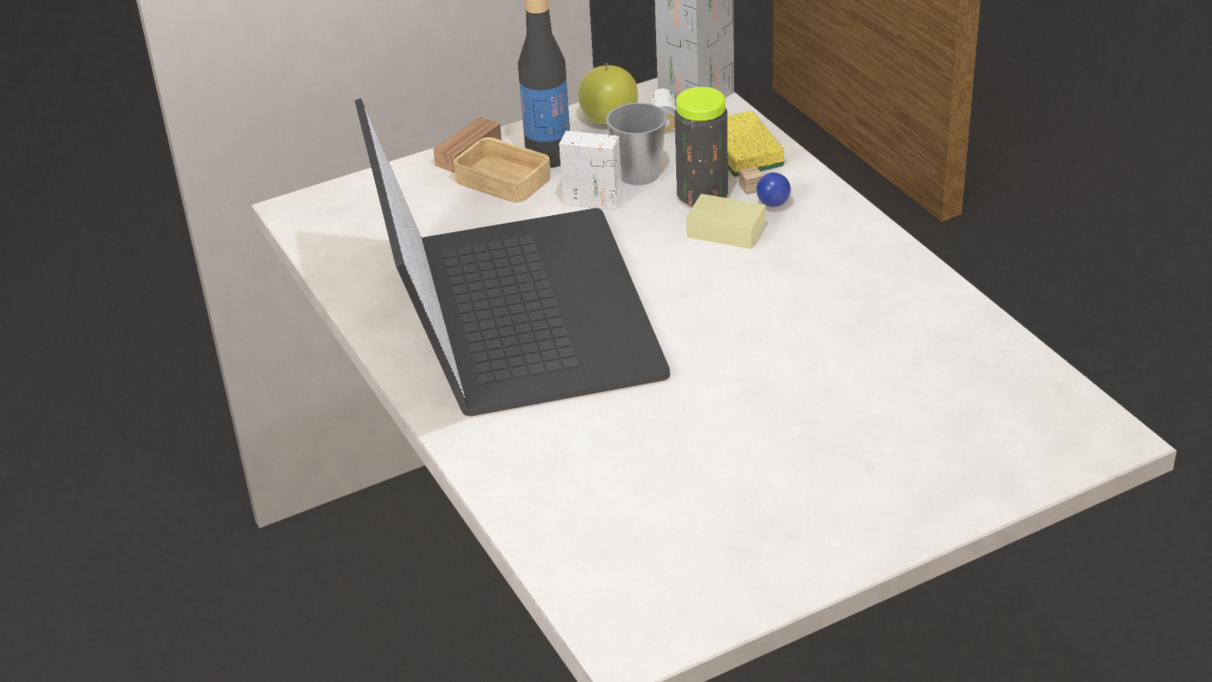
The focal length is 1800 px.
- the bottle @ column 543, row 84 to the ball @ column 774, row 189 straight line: 0.32 m
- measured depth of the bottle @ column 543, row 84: 2.25 m
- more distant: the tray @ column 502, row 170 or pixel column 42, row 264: Pixel column 42, row 264
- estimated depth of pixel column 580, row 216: 2.21 m
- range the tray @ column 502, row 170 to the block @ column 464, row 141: 0.06 m
